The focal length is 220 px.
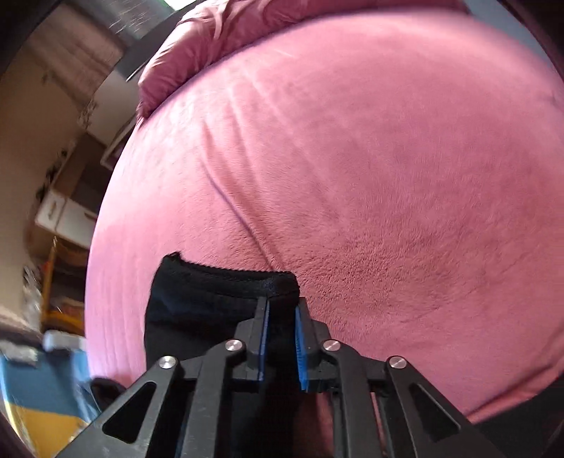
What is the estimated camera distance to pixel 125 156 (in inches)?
20.00

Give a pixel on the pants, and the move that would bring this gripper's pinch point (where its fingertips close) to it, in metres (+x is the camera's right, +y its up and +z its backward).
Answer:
(211, 299), offset (-0.049, -0.001, -0.014)

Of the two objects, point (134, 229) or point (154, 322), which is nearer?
point (154, 322)

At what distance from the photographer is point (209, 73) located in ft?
1.490

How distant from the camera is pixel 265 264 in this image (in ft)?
0.489

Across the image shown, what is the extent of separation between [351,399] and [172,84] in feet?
2.989

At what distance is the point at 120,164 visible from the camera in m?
0.514

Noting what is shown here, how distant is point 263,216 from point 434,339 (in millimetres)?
144

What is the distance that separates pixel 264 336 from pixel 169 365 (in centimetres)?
4.1

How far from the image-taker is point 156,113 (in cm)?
53.3

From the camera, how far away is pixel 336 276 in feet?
0.412

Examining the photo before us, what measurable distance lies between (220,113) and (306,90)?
142mm

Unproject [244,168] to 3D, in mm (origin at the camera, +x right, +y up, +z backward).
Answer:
(-34, 74, -196)

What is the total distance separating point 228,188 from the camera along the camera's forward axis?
0.196 meters

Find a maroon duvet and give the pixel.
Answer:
(211, 39)

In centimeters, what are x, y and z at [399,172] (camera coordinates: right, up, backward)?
(8.3, 5.1, -12.9)

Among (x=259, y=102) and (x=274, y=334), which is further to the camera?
(x=259, y=102)

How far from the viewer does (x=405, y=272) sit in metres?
0.108

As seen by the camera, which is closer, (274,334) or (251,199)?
(274,334)
